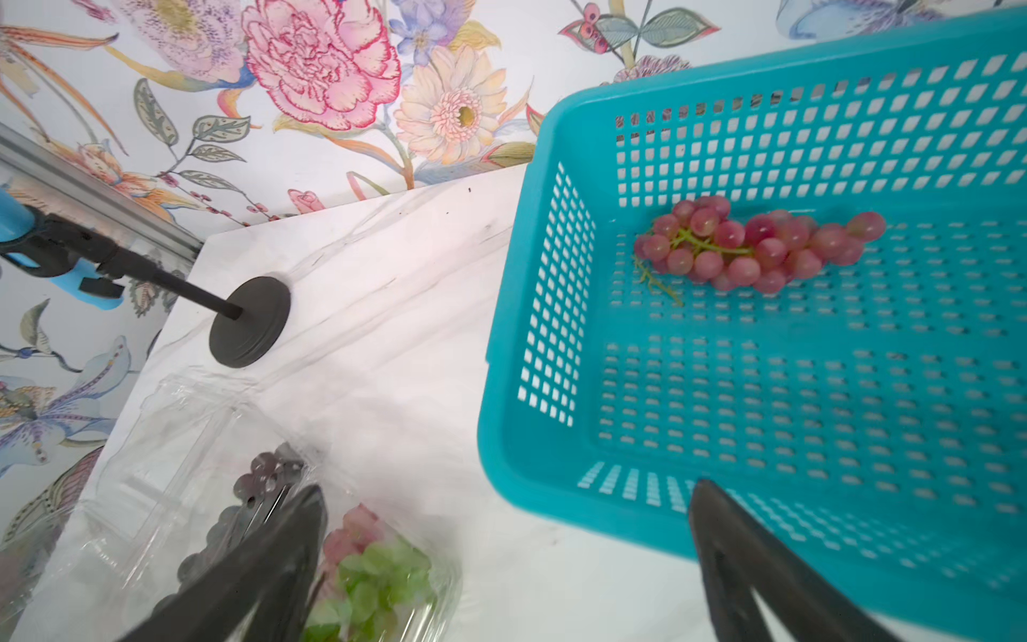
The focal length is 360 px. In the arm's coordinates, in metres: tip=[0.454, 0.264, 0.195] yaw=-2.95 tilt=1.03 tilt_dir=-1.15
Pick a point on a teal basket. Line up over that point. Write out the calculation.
Teal basket: at (547, 311)
Going straight down, the gripper lands at: (563, 520)
Error right in the image: about -0.008 m
Error up in the image: about 0.113 m
Image right, in the arm's axes = (cos(yaw), sin(yaw)) = (cos(-2.95), sin(-2.95)) = (-0.982, -0.190)
Image up, in the arm's axes = (-sin(yaw), cos(yaw)) = (0.190, -0.982)
Move = error right * image right + error up * image up = -0.008 * (-0.982, -0.190) + 0.113 * (0.190, -0.982) = (0.029, -0.109) m
Goal = tip + move = (0.454, 0.264) + (0.029, -0.109) = (0.483, 0.155) m
Length of the move = sqrt(0.029^2 + (-0.109)^2) = 0.113 m
Lined up already (within 0.02 m)? 0.113 >= 0.02, so no
